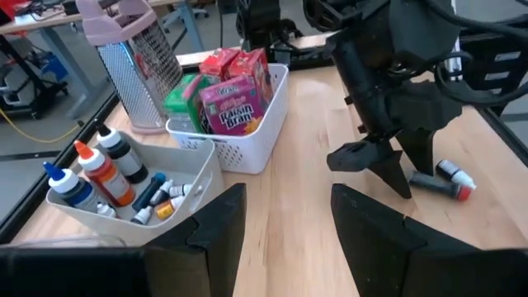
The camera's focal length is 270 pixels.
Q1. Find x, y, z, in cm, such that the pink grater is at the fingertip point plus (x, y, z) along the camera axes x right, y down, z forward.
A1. (-23.5, -20.2, 32.0)

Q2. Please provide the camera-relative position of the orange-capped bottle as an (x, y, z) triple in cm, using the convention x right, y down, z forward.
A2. (-22.2, 2.9, 35.8)

